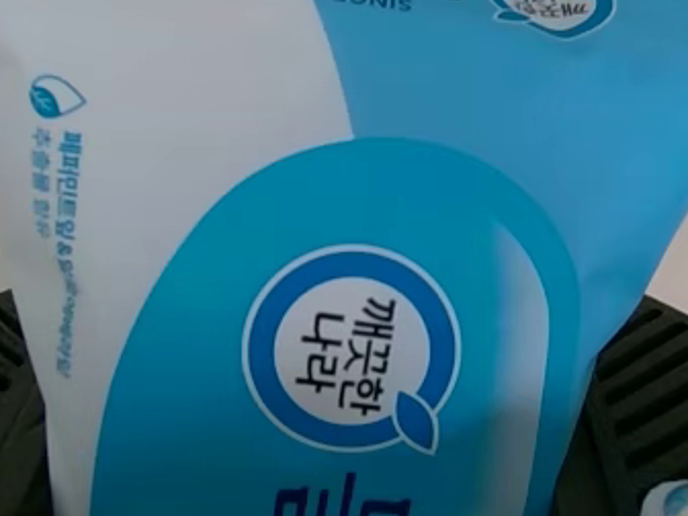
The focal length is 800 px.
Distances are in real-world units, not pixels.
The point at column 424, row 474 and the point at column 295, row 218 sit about 2.9 cm from each other.
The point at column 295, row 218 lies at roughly 7.8 cm from the camera.
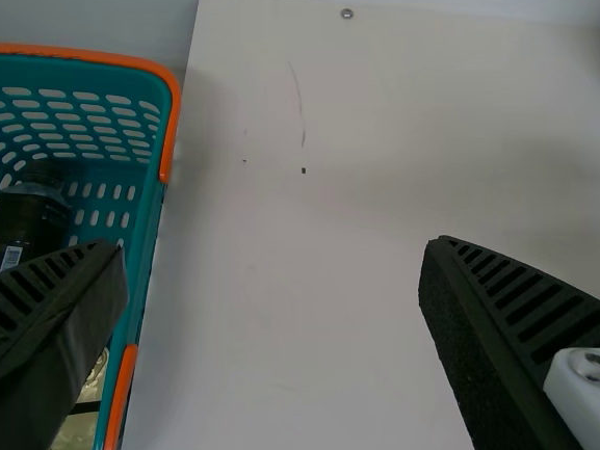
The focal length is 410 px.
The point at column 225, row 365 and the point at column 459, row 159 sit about 29.8 cm from each other.
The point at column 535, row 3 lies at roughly 45.6 cm from the camera.
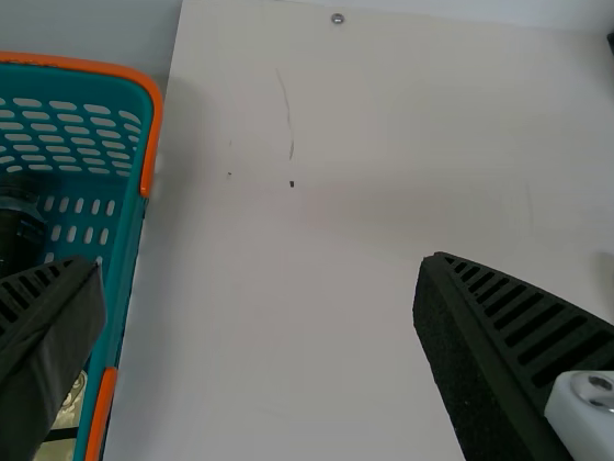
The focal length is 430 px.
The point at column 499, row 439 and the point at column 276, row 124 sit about 37.7 cm from each other.
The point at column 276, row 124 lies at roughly 41.7 cm from the camera.
